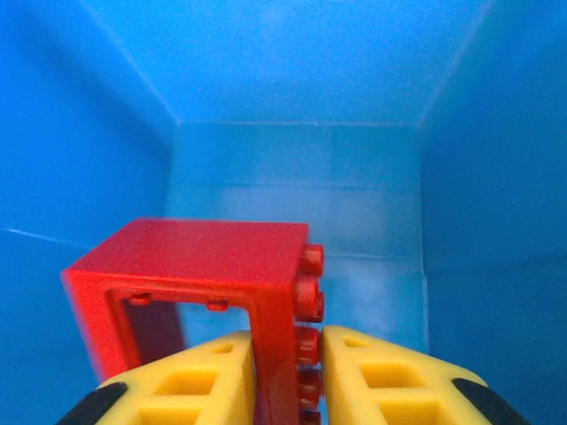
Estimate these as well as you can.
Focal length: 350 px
<question>Can you tell me which is farther away, the red frame brick at (190, 252) or the surface at (46, 227)?</question>
<answer>the surface at (46, 227)</answer>
<question>Which is nearer to the camera, would you say: the surface at (151, 313) or the surface at (448, 279)?</question>
<answer>the surface at (151, 313)</answer>
<question>From the camera's point of view, is the surface at (179, 88) more than 9 centimetres away? (Y/N)</question>
<answer>Y</answer>
<question>What's the distance from my viewpoint to the surface at (56, 124)? No need to be exact. Say it as you would aloud.</question>
<answer>ten centimetres</answer>
<question>The red frame brick at (190, 252) and the surface at (151, 313): distance? No need to be exact. Say it as you would aloud.</question>
<answer>two centimetres</answer>
